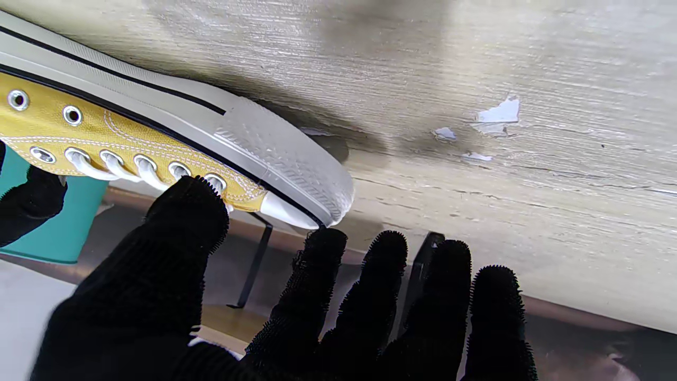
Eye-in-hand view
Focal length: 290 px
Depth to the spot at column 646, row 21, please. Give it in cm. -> About 7 centimetres
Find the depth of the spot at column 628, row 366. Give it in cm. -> About 41 centimetres
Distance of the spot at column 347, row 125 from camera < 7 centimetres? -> Nope
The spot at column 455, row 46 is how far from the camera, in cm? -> About 9 centimetres
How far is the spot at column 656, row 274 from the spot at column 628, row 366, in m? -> About 0.33 metres
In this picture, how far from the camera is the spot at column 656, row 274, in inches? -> About 8 inches
